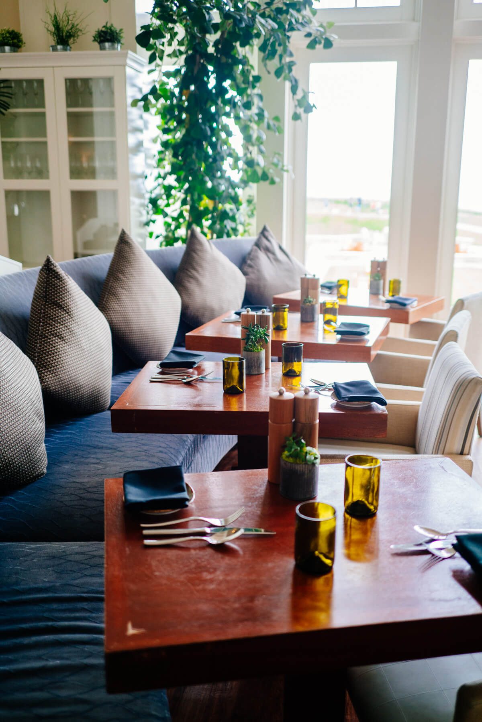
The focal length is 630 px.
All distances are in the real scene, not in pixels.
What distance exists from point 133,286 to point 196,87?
1492 millimetres

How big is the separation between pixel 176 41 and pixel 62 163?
1.16 m

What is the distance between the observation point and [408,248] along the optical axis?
430 centimetres

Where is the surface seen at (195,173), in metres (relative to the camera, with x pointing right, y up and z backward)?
(-0.27, 1.12, -3.78)

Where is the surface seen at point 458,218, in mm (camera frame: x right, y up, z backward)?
(1513, 989, -4383)

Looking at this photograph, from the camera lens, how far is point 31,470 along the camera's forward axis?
165 centimetres

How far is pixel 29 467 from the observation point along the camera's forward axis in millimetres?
1642

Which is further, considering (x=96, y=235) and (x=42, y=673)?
(x=96, y=235)

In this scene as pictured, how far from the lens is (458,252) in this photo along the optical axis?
443 cm

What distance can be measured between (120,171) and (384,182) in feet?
6.01

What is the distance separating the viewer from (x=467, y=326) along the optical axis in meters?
2.14

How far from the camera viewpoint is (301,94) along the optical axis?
171 inches

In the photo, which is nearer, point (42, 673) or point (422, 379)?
point (42, 673)

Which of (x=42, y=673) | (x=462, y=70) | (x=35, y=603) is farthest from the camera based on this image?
(x=462, y=70)

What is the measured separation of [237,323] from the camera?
259cm

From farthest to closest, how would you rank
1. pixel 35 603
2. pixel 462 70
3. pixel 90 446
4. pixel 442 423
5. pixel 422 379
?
pixel 462 70, pixel 422 379, pixel 90 446, pixel 442 423, pixel 35 603

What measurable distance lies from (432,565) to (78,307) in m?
1.57

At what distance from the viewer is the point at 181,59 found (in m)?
4.65

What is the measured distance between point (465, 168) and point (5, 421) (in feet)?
12.4

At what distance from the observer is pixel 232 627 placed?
784mm

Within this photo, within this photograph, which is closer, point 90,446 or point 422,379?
point 90,446

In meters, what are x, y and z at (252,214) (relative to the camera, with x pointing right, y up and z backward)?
(0.08, 1.06, -4.54)

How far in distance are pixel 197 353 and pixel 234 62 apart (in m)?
2.18
